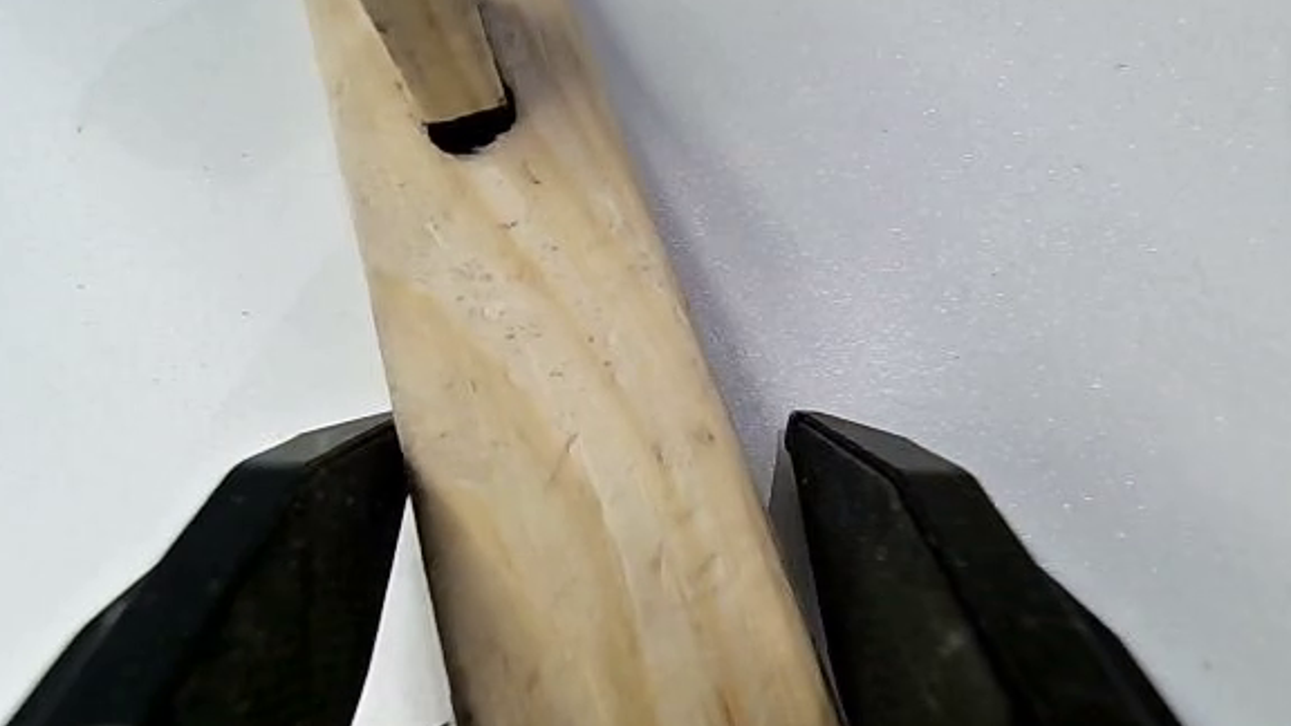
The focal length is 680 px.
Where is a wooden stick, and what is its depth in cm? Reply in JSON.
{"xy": [642, 697], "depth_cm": 7.1}
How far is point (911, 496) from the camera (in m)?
0.068
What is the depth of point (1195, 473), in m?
0.090
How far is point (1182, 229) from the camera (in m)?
0.101
